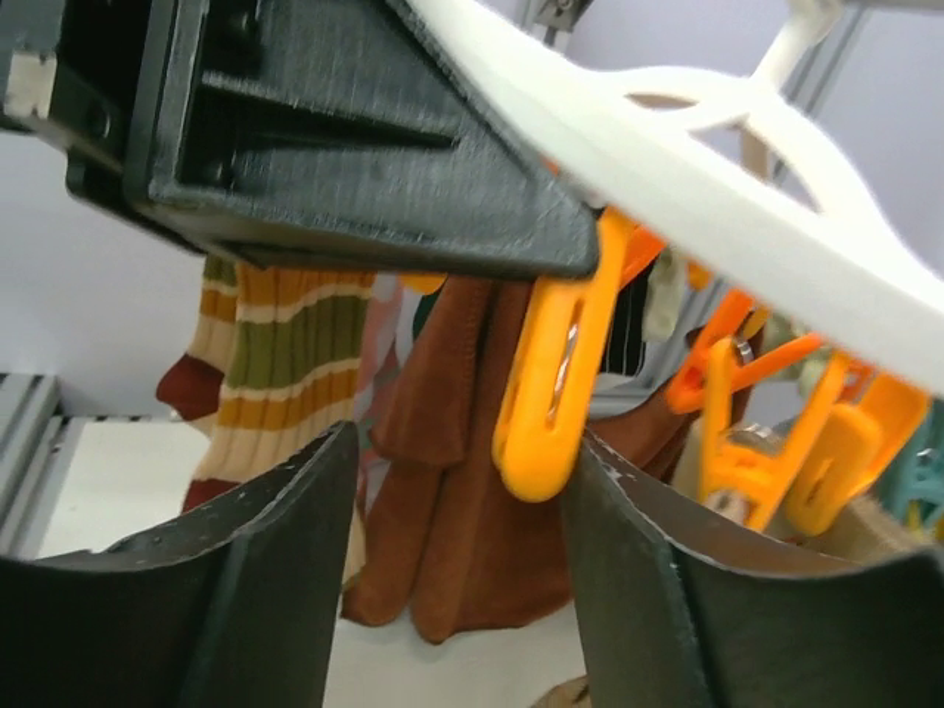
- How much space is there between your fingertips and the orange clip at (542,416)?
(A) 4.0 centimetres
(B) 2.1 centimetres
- A
